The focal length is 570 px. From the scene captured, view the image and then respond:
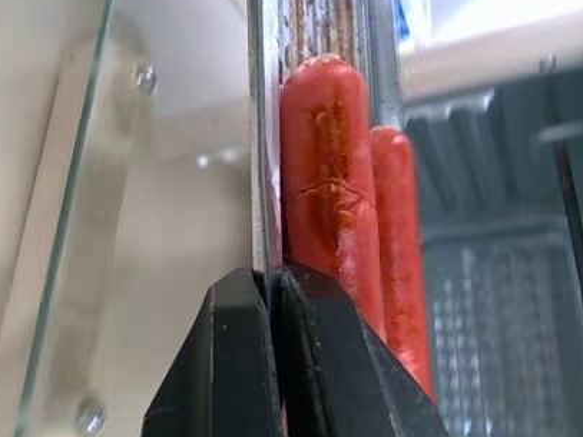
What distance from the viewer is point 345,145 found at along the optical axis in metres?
0.103

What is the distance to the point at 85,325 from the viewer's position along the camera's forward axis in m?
0.180

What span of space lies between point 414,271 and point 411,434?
0.305ft

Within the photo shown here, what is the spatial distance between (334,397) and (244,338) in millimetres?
14

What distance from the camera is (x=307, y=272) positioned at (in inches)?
3.61

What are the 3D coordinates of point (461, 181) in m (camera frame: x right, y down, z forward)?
(0.105, -0.023, 0.364)

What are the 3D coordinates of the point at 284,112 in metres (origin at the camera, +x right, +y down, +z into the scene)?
(-0.002, -0.020, 0.108)

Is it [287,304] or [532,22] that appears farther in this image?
[532,22]

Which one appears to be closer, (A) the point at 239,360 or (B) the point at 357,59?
(A) the point at 239,360

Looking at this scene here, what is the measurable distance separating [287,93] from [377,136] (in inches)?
2.21

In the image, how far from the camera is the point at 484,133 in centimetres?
31.3

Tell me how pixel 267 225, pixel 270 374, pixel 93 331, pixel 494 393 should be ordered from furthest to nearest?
pixel 494 393, pixel 93 331, pixel 267 225, pixel 270 374

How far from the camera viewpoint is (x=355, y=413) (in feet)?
0.201

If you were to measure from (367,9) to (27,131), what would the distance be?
0.122m

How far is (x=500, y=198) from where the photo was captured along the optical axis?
14.51 inches

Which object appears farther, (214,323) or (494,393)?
(494,393)

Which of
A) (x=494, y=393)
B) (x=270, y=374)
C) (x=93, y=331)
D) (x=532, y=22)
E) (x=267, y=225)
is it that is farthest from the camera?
(x=494, y=393)

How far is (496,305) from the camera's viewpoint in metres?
0.390

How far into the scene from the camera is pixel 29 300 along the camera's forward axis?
16.4 cm

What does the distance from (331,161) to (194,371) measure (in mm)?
49

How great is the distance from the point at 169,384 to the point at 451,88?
0.254 meters

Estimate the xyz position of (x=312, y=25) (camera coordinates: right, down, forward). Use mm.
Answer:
(5, -50, 150)

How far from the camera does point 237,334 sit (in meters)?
0.071
